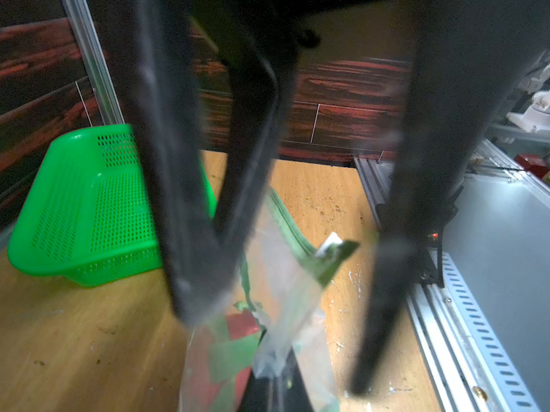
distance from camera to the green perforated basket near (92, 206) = 45.8 cm
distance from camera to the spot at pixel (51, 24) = 46.8 cm
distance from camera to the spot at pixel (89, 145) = 49.5 cm
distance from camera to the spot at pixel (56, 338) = 30.2 cm
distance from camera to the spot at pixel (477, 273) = 45.8 cm
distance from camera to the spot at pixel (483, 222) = 57.4 cm
